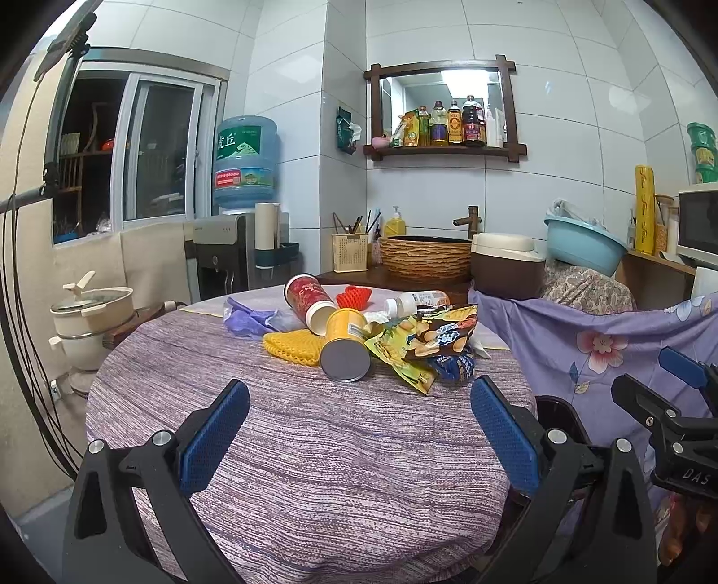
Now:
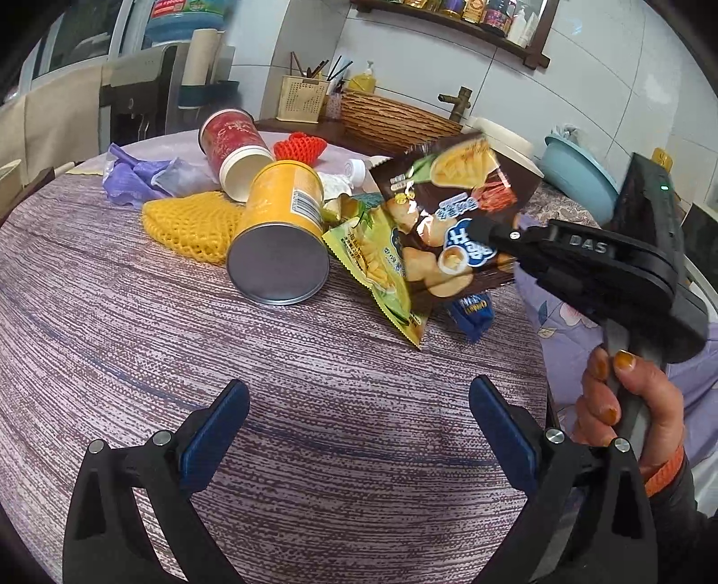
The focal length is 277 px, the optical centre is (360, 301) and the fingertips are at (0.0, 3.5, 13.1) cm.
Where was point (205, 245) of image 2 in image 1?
[306, 356]
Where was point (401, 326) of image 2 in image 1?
[413, 384]
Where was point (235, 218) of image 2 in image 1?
[320, 342]
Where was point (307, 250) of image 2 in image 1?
[359, 353]
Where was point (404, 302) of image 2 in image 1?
[414, 371]
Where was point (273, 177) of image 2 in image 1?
[337, 319]
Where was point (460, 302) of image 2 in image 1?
[437, 360]
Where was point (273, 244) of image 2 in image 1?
[342, 349]
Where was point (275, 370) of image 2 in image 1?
[345, 405]
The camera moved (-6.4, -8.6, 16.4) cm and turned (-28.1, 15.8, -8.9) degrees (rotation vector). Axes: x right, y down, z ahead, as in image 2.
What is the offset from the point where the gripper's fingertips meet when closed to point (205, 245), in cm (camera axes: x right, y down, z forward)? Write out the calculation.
In image 1: (306, 356)
Lens distortion: too large to triangulate
Depth ≈ 18.6 cm
Right of the camera ≈ -12.0 cm
Down from the camera ≈ -4.3 cm
From the fingertips = (right, down, depth) - fingertips = (-12.0, -4.3, 18.6) - (0.0, 3.5, 13.1) = (-12.0, -7.8, 5.5) cm
Between the fingers? no
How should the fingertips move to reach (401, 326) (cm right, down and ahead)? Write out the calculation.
In image 1: (413, 384)
Lens distortion: too large to triangulate
Depth ≈ 19.4 cm
Right of the camera = (x - centre x) * depth / focal length = (401 - 360) * 19.4 / 277 = 2.9 cm
Down from the camera = (y - centre y) * depth / focal length = (326 - 301) * 19.4 / 277 = 1.8 cm
From the fingertips = (right, down, depth) - fingertips = (2.9, 1.8, 19.4) - (0.0, 3.5, 13.1) = (2.9, -1.7, 6.3) cm
Between the fingers? no
